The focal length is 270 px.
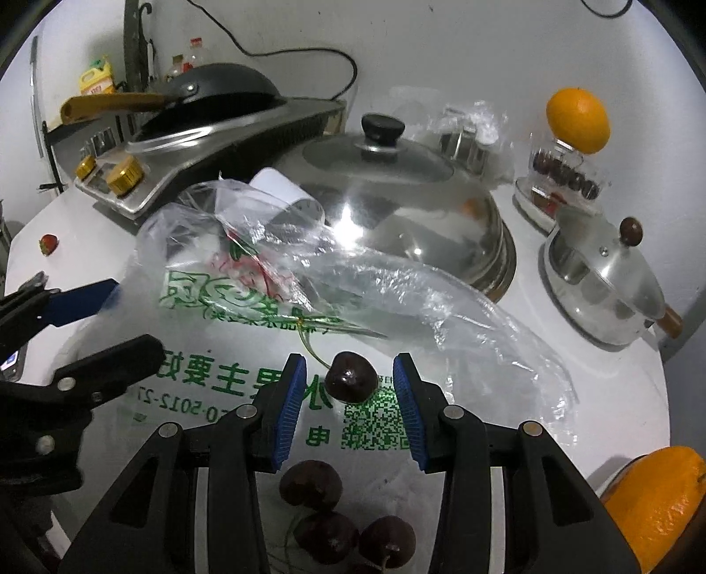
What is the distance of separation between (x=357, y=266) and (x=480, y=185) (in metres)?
0.195

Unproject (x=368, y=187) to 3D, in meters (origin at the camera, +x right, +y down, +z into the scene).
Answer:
(0.016, -0.083, 0.210)

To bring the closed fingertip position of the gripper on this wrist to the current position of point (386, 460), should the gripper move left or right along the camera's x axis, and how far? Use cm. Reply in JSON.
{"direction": "right", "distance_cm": 1.9}

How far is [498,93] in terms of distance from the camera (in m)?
0.318

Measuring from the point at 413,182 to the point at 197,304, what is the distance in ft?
0.643

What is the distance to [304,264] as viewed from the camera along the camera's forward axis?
155 millimetres

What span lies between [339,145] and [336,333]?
18.3 cm

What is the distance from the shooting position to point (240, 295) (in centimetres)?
18.0

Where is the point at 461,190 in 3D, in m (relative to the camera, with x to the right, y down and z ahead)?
(0.101, -0.088, 0.219)

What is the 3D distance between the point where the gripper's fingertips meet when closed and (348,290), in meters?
0.039

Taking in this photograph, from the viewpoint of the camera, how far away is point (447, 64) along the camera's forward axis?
324 mm

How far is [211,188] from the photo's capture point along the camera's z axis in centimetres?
15.7

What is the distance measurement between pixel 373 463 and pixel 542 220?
13.60 inches

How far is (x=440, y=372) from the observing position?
160mm

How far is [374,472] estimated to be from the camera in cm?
12.0

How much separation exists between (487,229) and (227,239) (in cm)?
21.6

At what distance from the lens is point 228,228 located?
6.31 inches

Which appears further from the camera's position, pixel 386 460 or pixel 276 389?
pixel 386 460

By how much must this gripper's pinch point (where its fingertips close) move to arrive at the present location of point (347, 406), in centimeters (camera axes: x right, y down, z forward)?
(-0.2, 3.1, 1.7)

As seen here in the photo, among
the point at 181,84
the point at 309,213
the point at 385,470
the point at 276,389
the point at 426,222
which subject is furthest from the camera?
the point at 181,84

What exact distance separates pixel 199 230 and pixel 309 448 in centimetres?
16.1

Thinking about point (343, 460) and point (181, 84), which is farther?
point (181, 84)

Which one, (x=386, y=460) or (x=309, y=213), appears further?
(x=309, y=213)

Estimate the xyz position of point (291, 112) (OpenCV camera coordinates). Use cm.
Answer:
(-8.0, -24.6, 31.5)

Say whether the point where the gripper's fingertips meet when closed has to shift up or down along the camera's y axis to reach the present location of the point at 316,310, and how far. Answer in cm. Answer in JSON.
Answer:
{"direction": "up", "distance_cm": 2.3}

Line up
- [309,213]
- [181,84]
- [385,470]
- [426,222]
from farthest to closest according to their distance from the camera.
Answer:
1. [181,84]
2. [426,222]
3. [309,213]
4. [385,470]

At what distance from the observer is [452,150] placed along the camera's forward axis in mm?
334
